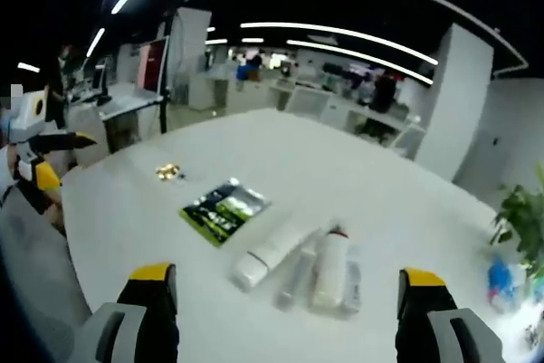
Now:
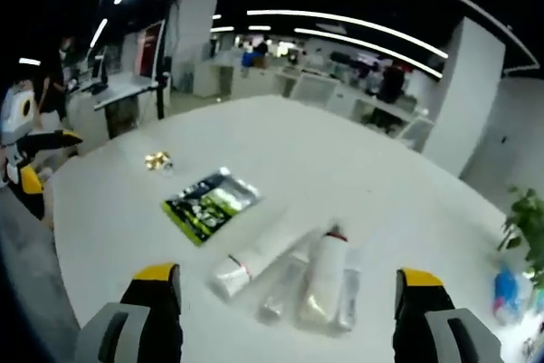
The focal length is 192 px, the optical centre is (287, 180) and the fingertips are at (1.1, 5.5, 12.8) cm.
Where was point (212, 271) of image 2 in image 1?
[233, 266]
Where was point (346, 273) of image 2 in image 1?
[349, 264]
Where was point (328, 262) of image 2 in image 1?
[332, 255]
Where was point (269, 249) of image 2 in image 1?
[282, 245]
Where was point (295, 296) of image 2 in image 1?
[306, 285]
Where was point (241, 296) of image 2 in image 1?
[261, 286]
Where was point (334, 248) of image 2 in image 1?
[337, 244]
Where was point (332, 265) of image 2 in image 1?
[336, 258]
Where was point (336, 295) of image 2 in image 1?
[341, 282]
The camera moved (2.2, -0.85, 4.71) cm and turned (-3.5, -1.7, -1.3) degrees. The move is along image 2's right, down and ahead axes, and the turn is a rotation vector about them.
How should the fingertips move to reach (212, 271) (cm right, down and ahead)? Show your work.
In image 1: (233, 266)
Lens distortion: too large to triangulate
Estimated depth ≈ 20.2 cm
Right of the camera ≈ -9.2 cm
Down from the camera ≈ 11.0 cm
Offset = (right, down, depth) - fingertips = (-9.2, 11.0, 20.2) - (1.1, 5.5, 12.8) = (-10.3, 5.5, 7.4) cm
Would closing now pinch that exact spot? no
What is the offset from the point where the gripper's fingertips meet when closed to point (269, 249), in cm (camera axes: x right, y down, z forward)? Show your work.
In image 1: (282, 245)
Lens distortion: small
Without the rotation = (282, 245) rotated by (3.5, 1.7, 1.3) degrees = (286, 232)
Shift in x = 286 - 269 = 17 px
Pixels from centre = 286 - 287 = -1 px
Depth = (focal length * move right - pixels from centre * move ahead) / shift = (192 * 2.2 - (-1) * 4.71) / 17 = (422.4 - (-4.71)) / 17 = 427.11 / 17 = 25.1 cm
Right of the camera ≈ -2.5 cm
Down from the camera ≈ 9.5 cm
Offset = (right, down, depth) - fingertips = (-2.5, 9.5, 25.1) - (1.1, 5.5, 12.8) = (-3.6, 4.0, 12.3) cm
Would closing now pinch that exact spot? no
